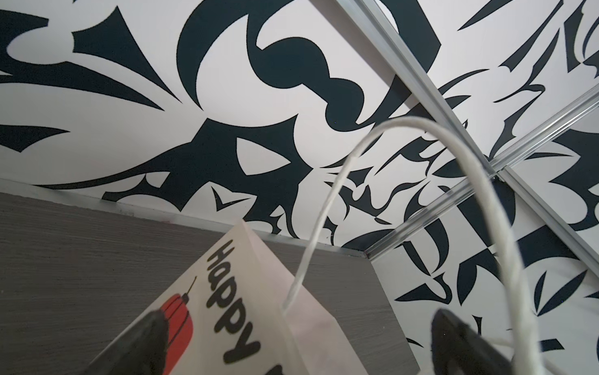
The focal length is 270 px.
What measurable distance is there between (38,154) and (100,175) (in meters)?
0.07

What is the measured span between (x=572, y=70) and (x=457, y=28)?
0.37 meters

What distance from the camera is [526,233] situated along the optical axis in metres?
0.69

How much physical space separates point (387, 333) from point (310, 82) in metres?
0.62

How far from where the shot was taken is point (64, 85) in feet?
0.95

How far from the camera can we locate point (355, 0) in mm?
293

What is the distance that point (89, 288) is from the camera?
0.32 meters

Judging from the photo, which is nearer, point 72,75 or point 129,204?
point 72,75

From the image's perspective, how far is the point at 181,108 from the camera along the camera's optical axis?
0.35m

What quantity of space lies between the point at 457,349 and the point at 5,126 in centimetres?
44.6

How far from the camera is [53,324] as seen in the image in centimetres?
28.4

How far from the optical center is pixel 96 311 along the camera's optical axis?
31.6 centimetres

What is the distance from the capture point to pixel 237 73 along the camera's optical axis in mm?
344

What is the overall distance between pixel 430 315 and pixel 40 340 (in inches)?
33.13

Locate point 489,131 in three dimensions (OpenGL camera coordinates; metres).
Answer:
(0.444, 0.123, -0.636)

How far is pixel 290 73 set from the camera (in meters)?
0.37

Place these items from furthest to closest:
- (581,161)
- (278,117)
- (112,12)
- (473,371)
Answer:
(581,161) > (278,117) > (112,12) > (473,371)

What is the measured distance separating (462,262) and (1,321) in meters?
0.89

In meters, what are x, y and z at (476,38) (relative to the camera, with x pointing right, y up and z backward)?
(0.280, 0.221, -0.422)

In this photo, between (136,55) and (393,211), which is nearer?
(136,55)

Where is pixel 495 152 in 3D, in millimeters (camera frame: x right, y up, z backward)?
(516, 87, -720)

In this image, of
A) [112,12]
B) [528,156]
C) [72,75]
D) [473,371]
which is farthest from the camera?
[528,156]

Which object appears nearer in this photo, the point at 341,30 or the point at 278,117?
the point at 341,30
